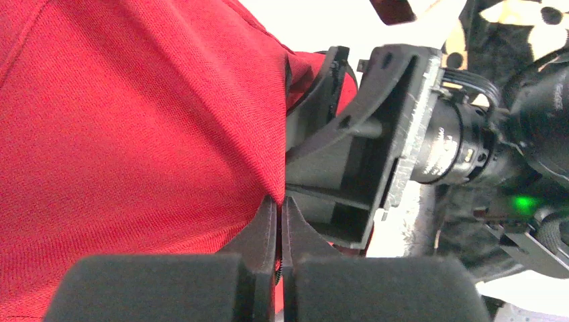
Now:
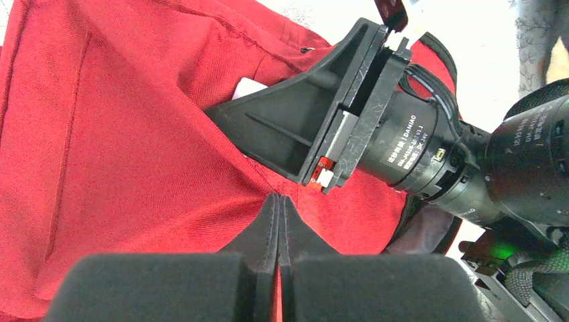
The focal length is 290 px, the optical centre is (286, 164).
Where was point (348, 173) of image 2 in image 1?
moved
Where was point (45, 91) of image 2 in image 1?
out of view
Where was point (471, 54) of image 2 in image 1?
hidden
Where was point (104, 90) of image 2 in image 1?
out of view
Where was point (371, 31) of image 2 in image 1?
moved
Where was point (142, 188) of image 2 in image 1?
[180, 86]
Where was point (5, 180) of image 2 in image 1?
out of view
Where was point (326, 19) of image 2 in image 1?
out of view
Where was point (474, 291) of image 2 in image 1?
on the gripper
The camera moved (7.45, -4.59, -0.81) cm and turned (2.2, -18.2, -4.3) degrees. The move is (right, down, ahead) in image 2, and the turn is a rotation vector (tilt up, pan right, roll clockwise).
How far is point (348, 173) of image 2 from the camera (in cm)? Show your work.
In image 1: it moved, so can't triangulate
Estimated depth ≈ 15.7 cm
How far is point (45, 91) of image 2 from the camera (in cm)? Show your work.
In image 1: out of view, so can't triangulate
Estimated depth ≈ 15.1 cm
